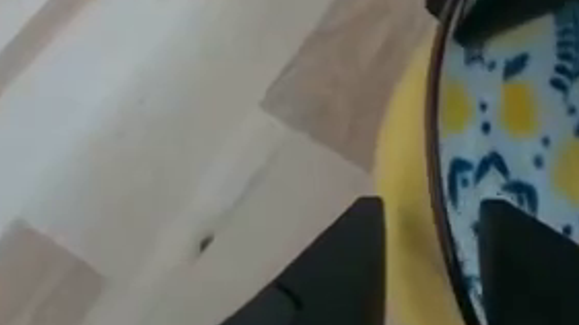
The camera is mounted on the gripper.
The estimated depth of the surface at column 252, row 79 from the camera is 244 mm.
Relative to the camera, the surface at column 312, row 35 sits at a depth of 249 mm.
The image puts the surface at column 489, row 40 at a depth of 154 mm.
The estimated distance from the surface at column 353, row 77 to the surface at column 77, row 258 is 112 mm.
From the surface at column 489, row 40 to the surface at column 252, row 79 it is 109 mm.
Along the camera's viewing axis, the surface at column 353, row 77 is 244 mm out.
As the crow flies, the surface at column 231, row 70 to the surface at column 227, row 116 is 18 mm.
